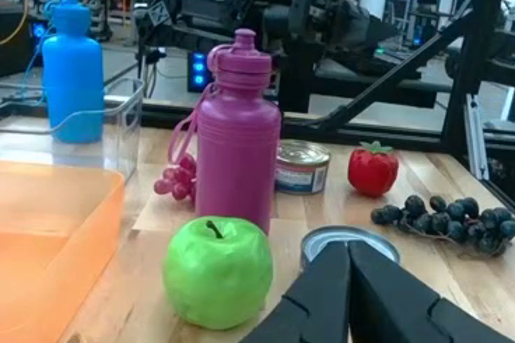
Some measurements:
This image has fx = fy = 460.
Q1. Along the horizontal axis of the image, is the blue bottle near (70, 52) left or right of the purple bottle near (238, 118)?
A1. left

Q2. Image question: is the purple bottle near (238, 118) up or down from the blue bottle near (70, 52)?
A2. down

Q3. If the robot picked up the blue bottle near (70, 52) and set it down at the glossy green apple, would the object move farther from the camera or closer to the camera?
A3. closer

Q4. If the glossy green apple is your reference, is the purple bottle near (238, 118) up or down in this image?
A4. up

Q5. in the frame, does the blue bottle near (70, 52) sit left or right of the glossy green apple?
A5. left

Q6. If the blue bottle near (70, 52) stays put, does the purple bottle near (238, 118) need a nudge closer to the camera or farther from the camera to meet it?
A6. farther

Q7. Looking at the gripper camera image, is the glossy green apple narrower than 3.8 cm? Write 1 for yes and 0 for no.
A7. 0

